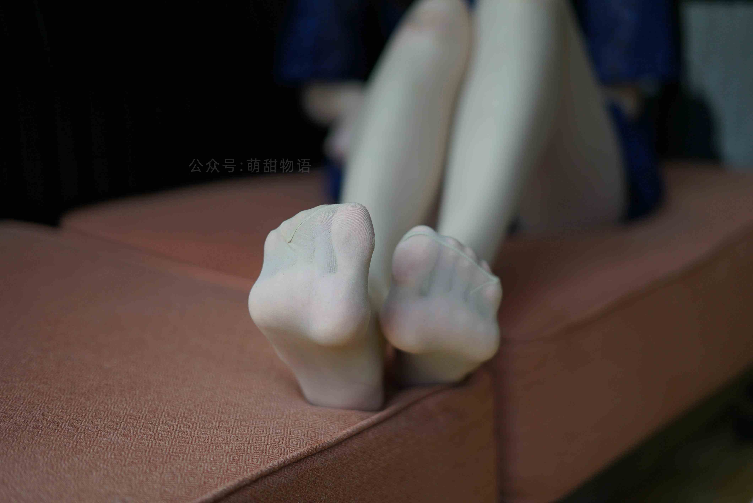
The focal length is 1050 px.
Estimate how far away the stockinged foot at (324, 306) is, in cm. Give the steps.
Edges: (317, 206), (334, 408)
Actual size ≈ 14.8 cm
Size in the image = √((334 − 317)² + (408 − 206)²) = 203 px
Distance from the camera = focal length × actual size / size in the image = 1050 × 14.8 / 203 = 76.6 cm
